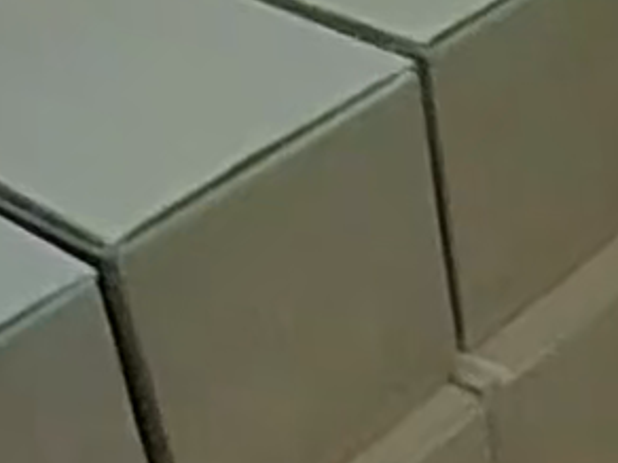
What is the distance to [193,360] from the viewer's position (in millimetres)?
363

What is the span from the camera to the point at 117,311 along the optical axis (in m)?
0.340

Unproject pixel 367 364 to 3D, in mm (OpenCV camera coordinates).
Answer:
(15, 33, 403)

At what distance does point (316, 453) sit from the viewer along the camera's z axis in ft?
1.320

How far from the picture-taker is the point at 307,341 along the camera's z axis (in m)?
0.387

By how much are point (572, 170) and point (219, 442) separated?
0.444 ft

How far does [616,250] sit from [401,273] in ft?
0.295

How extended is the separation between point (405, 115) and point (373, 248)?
3.3 centimetres

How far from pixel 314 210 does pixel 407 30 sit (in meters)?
0.053

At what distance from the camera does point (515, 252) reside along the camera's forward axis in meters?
0.442

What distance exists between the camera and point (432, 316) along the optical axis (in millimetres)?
419

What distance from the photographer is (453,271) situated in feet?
1.390

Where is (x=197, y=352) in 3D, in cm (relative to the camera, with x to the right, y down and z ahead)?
(-2.4, 2.7, 36.3)

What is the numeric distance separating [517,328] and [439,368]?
0.031 metres

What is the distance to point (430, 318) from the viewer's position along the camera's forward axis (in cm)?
41.9

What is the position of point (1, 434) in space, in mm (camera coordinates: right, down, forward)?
(-61, 41, 335)

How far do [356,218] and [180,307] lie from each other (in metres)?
0.052

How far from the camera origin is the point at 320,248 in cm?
38.0
